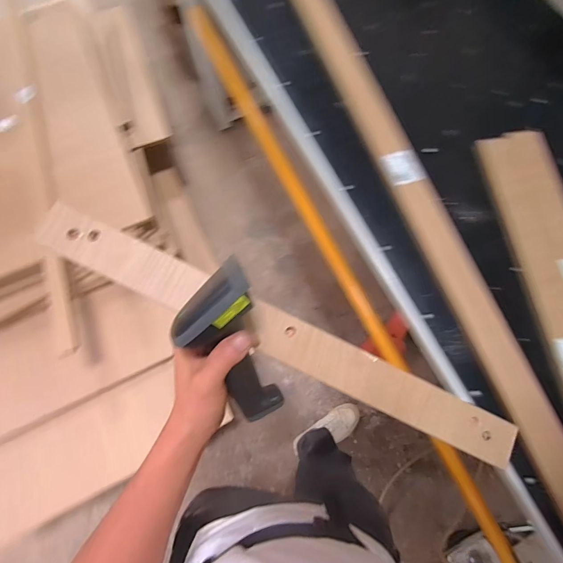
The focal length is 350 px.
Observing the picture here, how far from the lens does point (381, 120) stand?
0.592 meters

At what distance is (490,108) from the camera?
626mm

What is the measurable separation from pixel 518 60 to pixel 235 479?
1.393 meters

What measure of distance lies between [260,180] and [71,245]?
3.647ft

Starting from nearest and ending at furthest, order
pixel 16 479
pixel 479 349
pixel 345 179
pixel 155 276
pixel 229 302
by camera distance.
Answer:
pixel 229 302, pixel 155 276, pixel 479 349, pixel 345 179, pixel 16 479

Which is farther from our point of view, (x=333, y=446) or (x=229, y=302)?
(x=333, y=446)

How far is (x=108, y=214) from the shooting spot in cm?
107.1

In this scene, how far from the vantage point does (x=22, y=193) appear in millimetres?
1029

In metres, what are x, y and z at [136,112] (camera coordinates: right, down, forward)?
(-0.496, -0.578, 1.203)

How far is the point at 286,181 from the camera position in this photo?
81.0cm

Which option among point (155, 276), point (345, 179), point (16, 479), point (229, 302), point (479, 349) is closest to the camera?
point (229, 302)

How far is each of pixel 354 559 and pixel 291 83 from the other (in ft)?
2.305

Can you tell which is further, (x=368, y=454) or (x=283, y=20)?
(x=368, y=454)

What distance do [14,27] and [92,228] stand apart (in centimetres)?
129.5

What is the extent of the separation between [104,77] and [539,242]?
134.2cm

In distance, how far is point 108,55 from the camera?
1.228 metres

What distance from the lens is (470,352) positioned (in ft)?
1.663

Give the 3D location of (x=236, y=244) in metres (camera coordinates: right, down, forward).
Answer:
(-0.186, -0.153, 1.462)

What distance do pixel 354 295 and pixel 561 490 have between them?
16.78 inches

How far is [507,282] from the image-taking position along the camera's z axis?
1.787 ft

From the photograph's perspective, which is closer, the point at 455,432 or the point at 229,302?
the point at 229,302

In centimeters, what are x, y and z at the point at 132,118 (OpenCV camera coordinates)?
(-50.4, -54.9, 118.6)

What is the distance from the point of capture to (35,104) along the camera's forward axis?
1115mm
